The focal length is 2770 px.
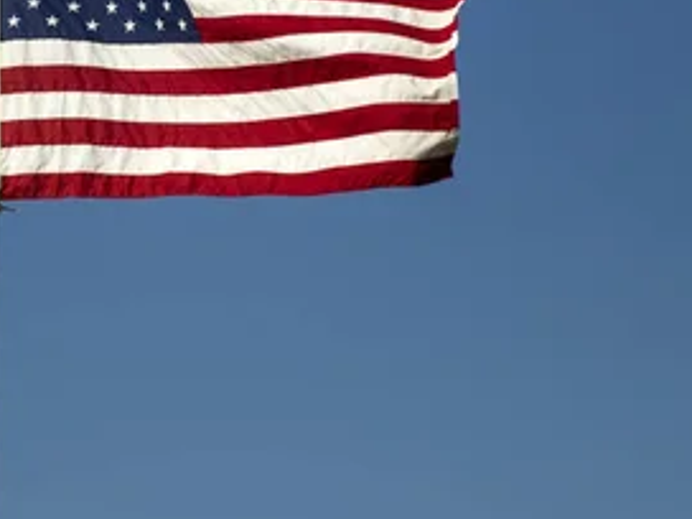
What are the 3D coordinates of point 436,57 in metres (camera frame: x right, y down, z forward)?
(0.93, -2.08, 28.46)

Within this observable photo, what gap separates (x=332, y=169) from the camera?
91.1 ft

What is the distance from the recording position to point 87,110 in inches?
1049

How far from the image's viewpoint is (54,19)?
88.1 feet

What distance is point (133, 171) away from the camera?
26.7m

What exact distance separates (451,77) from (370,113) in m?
0.97

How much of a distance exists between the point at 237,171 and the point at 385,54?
2.24 meters

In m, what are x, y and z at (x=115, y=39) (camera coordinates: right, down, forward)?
(-2.26, -2.16, 27.10)

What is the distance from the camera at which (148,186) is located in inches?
1052

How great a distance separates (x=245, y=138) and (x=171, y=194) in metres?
1.07

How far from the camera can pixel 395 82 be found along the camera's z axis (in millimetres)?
28200

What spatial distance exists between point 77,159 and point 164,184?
905 millimetres

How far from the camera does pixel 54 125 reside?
86.7ft

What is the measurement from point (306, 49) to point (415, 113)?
1285 mm

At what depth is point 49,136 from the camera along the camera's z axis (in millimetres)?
26371

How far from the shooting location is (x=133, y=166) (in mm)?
26684

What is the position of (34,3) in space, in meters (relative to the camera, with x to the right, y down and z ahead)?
(-3.03, -2.49, 26.82)

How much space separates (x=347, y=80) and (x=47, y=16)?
10.5 ft
